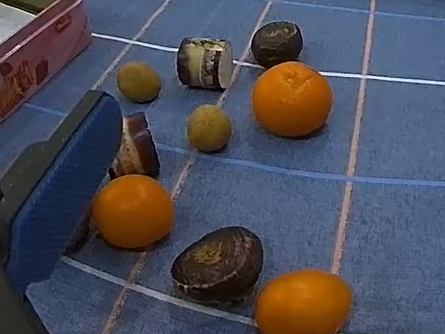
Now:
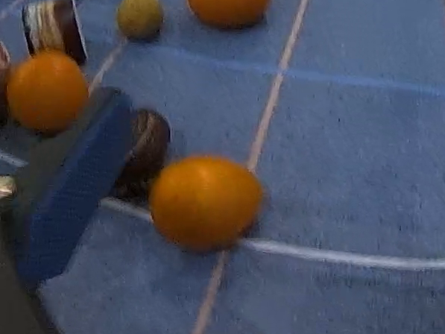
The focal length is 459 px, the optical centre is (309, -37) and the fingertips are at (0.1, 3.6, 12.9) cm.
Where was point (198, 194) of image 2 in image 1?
[300, 304]
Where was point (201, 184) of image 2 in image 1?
[301, 295]
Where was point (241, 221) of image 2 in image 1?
[337, 323]
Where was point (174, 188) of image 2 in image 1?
[279, 302]
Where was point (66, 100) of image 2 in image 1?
[156, 221]
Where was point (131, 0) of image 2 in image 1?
[201, 115]
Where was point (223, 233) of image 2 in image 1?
out of view
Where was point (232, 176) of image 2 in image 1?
[326, 285]
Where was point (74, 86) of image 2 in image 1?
[161, 207]
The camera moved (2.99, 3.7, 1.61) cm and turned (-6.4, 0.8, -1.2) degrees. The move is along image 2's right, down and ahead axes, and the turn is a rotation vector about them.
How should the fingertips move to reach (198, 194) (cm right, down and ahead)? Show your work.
Same point in image 1: (300, 304)
Lens distortion: too large to triangulate
Depth by eye ≈ 13.4 cm
Right of the camera ≈ -3.7 cm
Down from the camera ≈ 7.6 cm
From the fingertips = (right, down, depth) - fingertips = (-3.7, 7.6, 13.4) - (0.1, 3.6, 12.9) = (-3.8, 4.0, 0.5) cm
Between the fingers? no
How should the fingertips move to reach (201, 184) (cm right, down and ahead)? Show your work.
Same point in image 1: (301, 295)
Lens distortion: too large to triangulate
Depth by eye ≈ 13.7 cm
Right of the camera ≈ -3.6 cm
Down from the camera ≈ 7.3 cm
From the fingertips = (right, down, depth) - fingertips = (-3.6, 7.3, 13.7) - (0.1, 3.6, 12.9) = (-3.7, 3.7, 0.8) cm
Between the fingers? no
